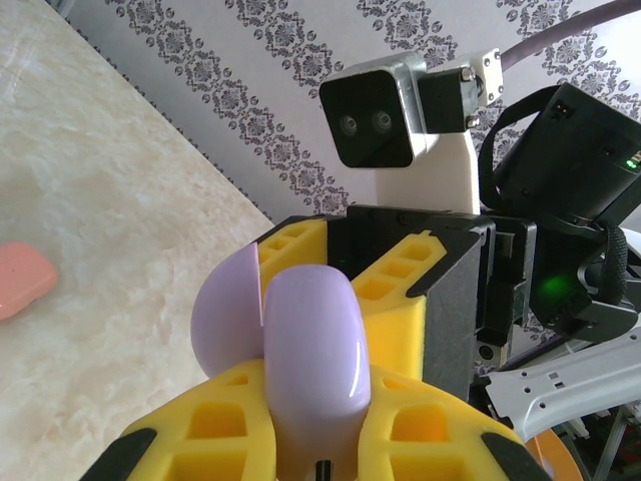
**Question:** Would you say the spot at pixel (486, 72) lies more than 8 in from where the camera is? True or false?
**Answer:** false

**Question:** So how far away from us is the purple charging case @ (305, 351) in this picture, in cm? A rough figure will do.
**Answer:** ~7 cm

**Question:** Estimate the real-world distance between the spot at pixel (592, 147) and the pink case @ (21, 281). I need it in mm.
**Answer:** ~349 mm

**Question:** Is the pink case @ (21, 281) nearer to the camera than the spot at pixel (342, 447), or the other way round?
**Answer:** the spot at pixel (342, 447)

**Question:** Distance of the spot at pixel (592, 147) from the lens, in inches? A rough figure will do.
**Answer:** ~7 in

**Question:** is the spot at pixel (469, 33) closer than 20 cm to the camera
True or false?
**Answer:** false

